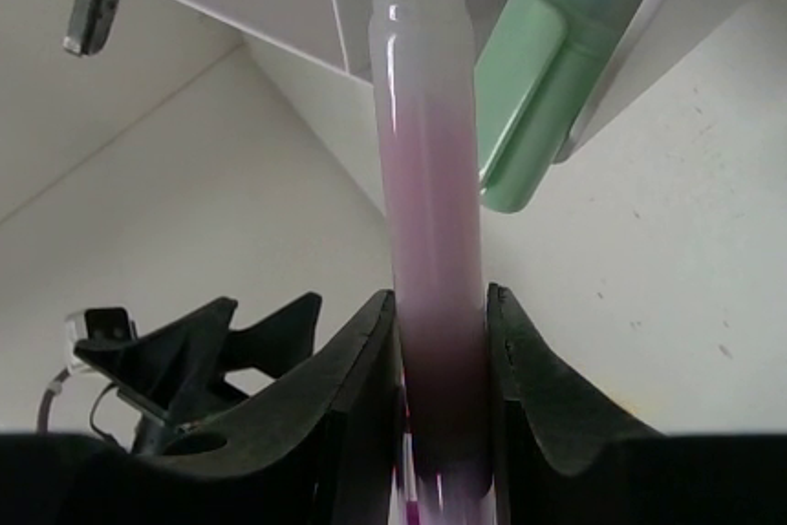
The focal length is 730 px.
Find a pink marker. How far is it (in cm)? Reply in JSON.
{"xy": [427, 189], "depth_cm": 10.3}
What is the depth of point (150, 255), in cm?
96.1
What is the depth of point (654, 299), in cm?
37.4
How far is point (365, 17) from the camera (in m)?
0.147
